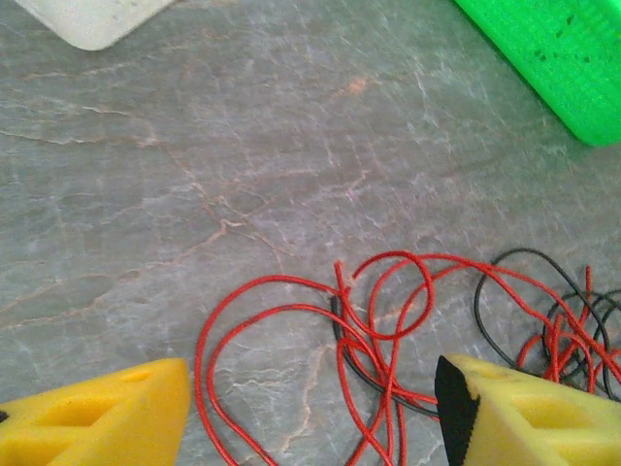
> I'd like the distance from the camera to the spot at pixel (170, 160).
[A] 8.9 inches [B] 17.1 inches [C] 2.4 inches [D] 4.6 inches
A
> The spot at pixel (212, 126) is how far from the camera?
[A] 19.0 inches [B] 9.5 inches
B
> How far off is the spot at pixel (588, 18) from whoever took this picture?
[A] 11.0 inches [B] 6.0 inches
A
> how far past the spot at pixel (23, 390) is the spot at pixel (50, 18), depth-wise
[A] 4.5 inches [B] 2.8 inches [C] 1.8 inches [D] 1.1 inches
D
> Which is farther away in this picture, the spot at pixel (234, 416) or the spot at pixel (320, 249)?
[A] the spot at pixel (234, 416) [B] the spot at pixel (320, 249)
B
